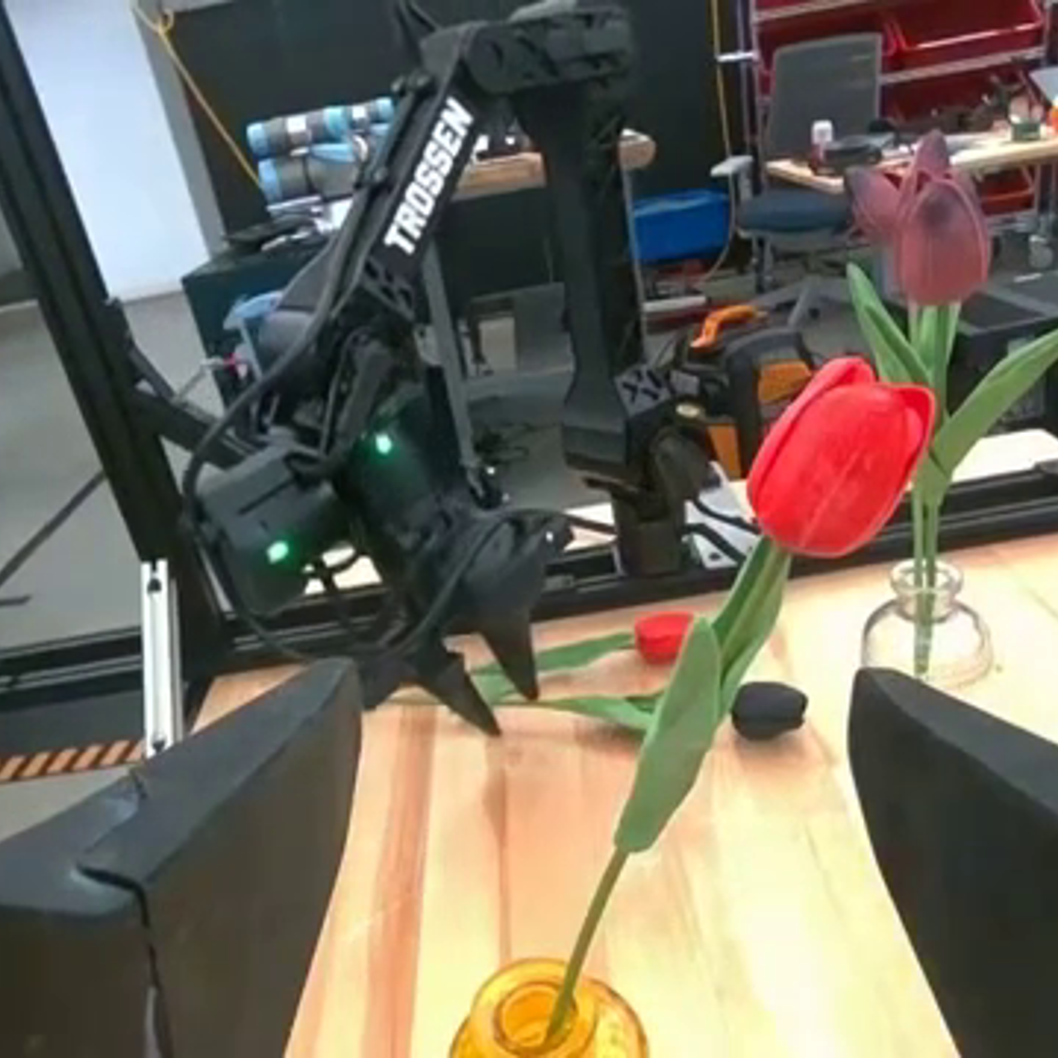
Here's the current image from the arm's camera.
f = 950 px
**Question:** Suppose a depth sensor read the maroon tulip @ <938, 210> as exactly as far away as the red tulip @ <841, 454>, and the reading for the red tulip @ <841, 454> was accurate. Was the reading for the maroon tulip @ <938, 210> too low or too high?
[A] too low
[B] too high
**Answer:** A

**Question:** Is the sign of range_to(the maroon tulip @ <938, 210>) minus range_to(the red tulip @ <841, 454>) negative or positive?
[A] positive
[B] negative
**Answer:** A

**Question:** If a horizontal line swept down the image from its top edge, which would it touch first, the red tulip @ <841, 454> or the maroon tulip @ <938, 210>?
[A] the red tulip
[B] the maroon tulip
**Answer:** B

**Question:** Assuming the lens faces north, is the red tulip @ <841, 454> west or east of the green leaf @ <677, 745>?
[A] west
[B] east
**Answer:** B

**Question:** Wedging a spacer between the maroon tulip @ <938, 210> and the green leaf, should it be placed just left or right of the maroon tulip @ <938, 210> in the image?
[A] left
[B] right
**Answer:** A

**Question:** A crop window starts centred on the image; to bring it closer to the maroon tulip @ <938, 210>, should it slide left or right?
[A] right
[B] left
**Answer:** A

